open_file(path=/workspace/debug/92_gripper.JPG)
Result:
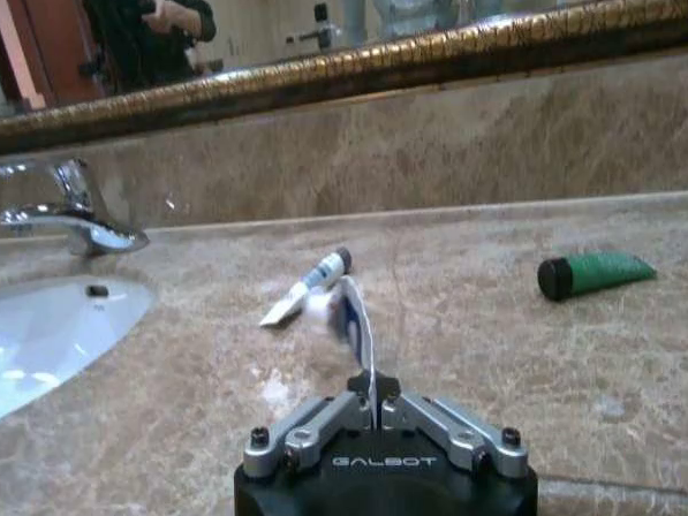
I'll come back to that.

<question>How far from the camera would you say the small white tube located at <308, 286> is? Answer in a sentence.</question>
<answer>The distance between the camera and the small white tube located at <308, 286> comes out to 37.5 cm.</answer>
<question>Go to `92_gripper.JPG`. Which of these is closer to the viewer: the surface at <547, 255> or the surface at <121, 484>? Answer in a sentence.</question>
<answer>Comparing the surface at <547, 255> and the surface at <121, 484>, the smaller distance from the camera belongs to the surface at <121, 484>.</answer>
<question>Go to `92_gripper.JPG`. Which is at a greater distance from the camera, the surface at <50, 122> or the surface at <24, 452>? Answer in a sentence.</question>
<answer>Of the surface at <50, 122> and the surface at <24, 452>, the one farther from the camera is the surface at <50, 122>.</answer>
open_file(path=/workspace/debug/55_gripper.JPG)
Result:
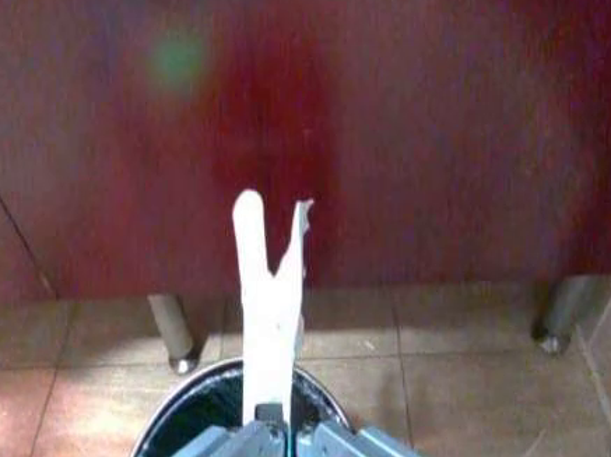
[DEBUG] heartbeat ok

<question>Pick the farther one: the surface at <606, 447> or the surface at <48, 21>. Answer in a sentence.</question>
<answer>Comparing the surface at <606, 447> with the surface at <48, 21>, the object at greater depth is the surface at <606, 447>.</answer>
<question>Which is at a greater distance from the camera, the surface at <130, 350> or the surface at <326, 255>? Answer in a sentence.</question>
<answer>Between the surface at <130, 350> and the surface at <326, 255>, the greater distance from the camera belongs to the surface at <130, 350>.</answer>
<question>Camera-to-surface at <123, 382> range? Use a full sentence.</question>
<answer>The distance between the camera and the surface at <123, 382> comes out to 77.7 cm.</answer>
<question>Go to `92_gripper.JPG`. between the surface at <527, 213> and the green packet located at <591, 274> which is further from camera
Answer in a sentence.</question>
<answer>Of the pair the surface at <527, 213> and the green packet located at <591, 274>, the one farther out is the surface at <527, 213>.</answer>
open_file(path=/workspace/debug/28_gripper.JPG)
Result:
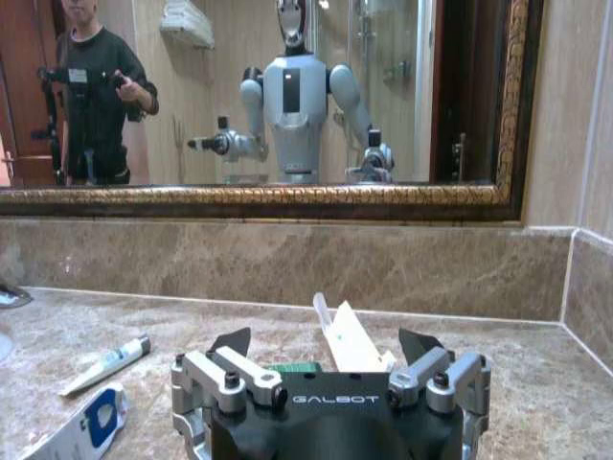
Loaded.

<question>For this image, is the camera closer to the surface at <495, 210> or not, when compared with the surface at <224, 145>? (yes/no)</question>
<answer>yes</answer>
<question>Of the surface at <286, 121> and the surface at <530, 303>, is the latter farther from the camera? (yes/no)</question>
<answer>no</answer>
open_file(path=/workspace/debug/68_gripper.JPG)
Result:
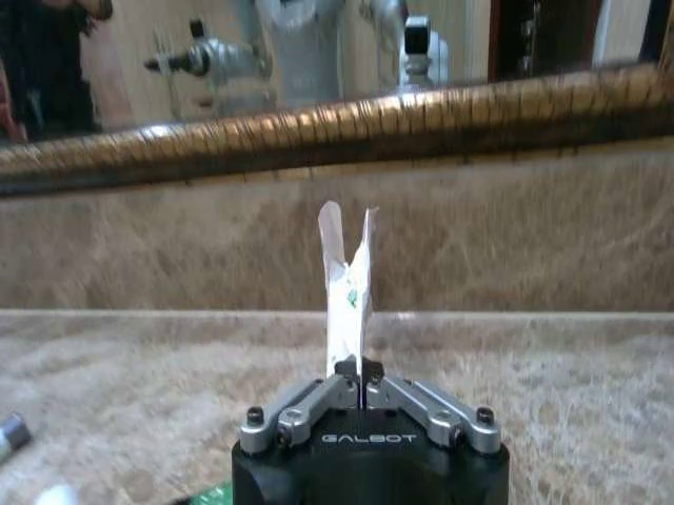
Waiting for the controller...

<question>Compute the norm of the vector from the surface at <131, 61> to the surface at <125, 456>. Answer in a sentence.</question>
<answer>The surface at <125, 456> lies at a distance from the surface at <131, 61> of about 225.8 cm.</answer>
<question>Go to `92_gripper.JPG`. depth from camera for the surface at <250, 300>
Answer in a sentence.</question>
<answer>The camera sees the surface at <250, 300> at a depth of 40.6 cm.</answer>
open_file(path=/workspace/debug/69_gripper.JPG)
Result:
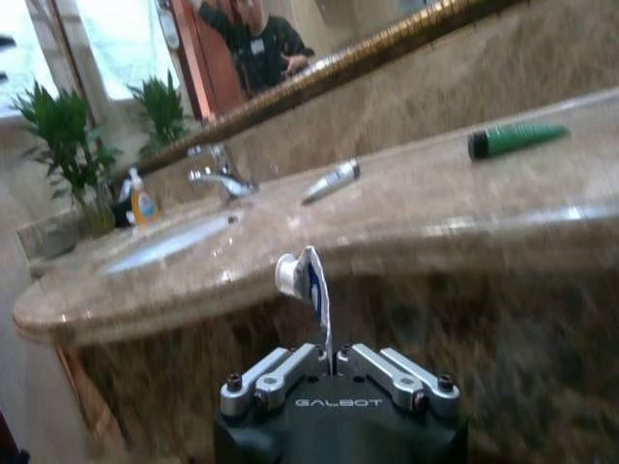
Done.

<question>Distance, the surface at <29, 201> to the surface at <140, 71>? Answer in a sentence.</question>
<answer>Taking depth into account, the surface at <29, 201> and the surface at <140, 71> are 71.2 cm apart.</answer>
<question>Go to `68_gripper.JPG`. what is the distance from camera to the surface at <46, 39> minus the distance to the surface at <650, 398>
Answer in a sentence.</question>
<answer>Seen from the camera, the surface at <46, 39> lies further off than the surface at <650, 398> by about 106.6 cm.</answer>
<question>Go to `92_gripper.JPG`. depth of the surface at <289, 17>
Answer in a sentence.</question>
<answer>Relative to the camera, the surface at <289, 17> sits at a depth of 271.3 cm.</answer>
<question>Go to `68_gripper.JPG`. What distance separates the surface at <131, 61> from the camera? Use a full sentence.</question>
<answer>The distance between the camera and the surface at <131, 61> comes out to 202.0 cm.</answer>
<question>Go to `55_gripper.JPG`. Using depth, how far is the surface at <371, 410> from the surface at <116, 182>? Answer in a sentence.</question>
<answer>Measured point to point, the surface at <371, 410> and the surface at <116, 182> are 47.2 cm apart.</answer>
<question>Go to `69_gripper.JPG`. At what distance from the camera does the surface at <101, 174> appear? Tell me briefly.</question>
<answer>The surface at <101, 174> is at a depth of 128.2 cm.</answer>
